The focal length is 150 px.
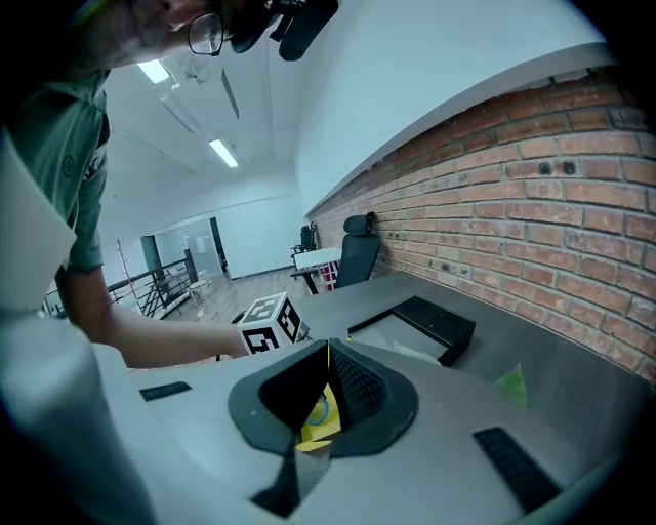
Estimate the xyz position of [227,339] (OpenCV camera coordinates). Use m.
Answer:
(-0.160, 0.121, 0.204)

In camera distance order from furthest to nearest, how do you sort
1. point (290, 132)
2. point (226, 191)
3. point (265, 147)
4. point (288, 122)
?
point (226, 191)
point (265, 147)
point (290, 132)
point (288, 122)

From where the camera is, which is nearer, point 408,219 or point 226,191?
point 408,219

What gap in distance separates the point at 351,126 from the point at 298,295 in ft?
7.674

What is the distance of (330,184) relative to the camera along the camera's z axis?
138.8 cm

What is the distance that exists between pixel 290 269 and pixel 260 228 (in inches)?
55.06

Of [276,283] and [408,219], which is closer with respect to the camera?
[408,219]

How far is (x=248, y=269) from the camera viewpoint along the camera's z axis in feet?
13.432

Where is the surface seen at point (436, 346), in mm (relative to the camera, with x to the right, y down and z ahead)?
(225, 175, 266)

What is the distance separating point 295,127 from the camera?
2.333m

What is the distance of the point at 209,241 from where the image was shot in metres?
3.677

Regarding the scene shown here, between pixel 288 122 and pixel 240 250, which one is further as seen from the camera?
pixel 240 250

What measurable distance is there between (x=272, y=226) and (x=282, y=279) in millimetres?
1532

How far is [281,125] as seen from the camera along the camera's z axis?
218.9 cm

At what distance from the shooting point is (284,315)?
0.207m

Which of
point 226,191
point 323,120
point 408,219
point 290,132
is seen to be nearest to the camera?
point 408,219

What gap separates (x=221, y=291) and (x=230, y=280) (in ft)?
2.958

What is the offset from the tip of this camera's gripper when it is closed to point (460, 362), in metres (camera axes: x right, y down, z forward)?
(0.302, 0.171, 0.144)

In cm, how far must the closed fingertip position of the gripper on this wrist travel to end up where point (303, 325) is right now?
16.1

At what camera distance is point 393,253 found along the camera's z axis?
3.126 feet

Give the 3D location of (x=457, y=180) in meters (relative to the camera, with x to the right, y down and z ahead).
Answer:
(0.469, -0.300, 0.434)

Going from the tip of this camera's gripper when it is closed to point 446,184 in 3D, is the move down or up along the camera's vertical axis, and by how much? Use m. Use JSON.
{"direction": "up", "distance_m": 0.361}

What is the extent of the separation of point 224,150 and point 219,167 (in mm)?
1581

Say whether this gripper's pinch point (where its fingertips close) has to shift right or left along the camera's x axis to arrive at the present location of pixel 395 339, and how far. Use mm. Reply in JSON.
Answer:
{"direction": "right", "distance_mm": 158}

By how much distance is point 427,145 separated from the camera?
0.493m

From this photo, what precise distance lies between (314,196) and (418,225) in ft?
6.093

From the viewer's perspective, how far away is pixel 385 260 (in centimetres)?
105.1
